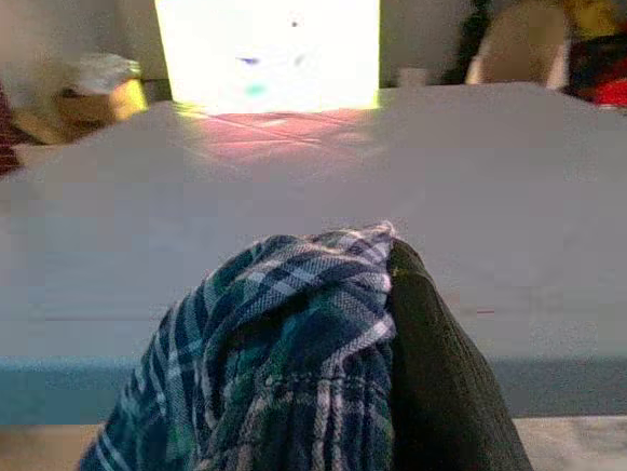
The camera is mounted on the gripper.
* **point (382, 310) depth value:** 3 inches
* **farther item, point (285, 446) vs point (161, 432):** point (161, 432)
* **viewer distance to point (206, 325):** 3 inches
* **point (192, 419) distance from lens:** 3 inches
* **direct distance point (452, 371)–point (192, 419):** 2 inches
